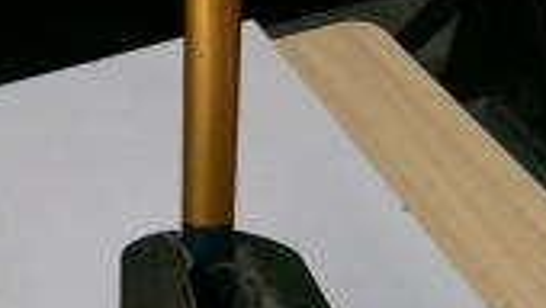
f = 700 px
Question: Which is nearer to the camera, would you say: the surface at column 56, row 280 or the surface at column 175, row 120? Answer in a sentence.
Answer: I'd say the surface at column 56, row 280.

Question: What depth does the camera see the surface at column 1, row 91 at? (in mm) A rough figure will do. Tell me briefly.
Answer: 456 millimeters, roughly.

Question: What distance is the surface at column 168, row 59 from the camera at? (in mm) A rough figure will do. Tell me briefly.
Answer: 495 millimeters.

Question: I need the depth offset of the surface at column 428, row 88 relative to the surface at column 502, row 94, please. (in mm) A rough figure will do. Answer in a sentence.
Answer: That's about -1032 millimeters.

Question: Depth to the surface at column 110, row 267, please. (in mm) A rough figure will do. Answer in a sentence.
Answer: The camera is 365 millimeters from the surface at column 110, row 267.

